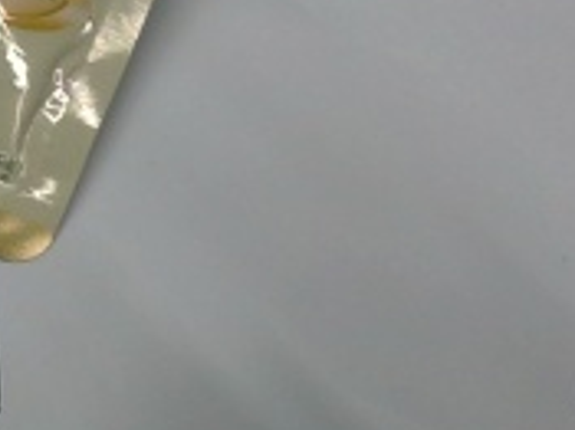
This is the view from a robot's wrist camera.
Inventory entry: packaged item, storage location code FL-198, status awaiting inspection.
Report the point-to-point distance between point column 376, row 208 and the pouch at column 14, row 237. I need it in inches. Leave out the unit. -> 3.2
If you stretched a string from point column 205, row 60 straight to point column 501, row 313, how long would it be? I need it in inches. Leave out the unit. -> 3.7
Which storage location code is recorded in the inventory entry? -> FL-198
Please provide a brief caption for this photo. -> Corner of a glossy package on a plain grey surface
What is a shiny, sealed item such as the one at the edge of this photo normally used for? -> Packaging of this kind is normally used to hold and protect its contents.
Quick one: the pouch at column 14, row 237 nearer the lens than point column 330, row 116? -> yes
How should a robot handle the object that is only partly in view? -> It should move to bring the whole object into view and then grip it gently to avoid crushing or tearing it.
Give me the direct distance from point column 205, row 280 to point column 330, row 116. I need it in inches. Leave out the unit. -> 2.3
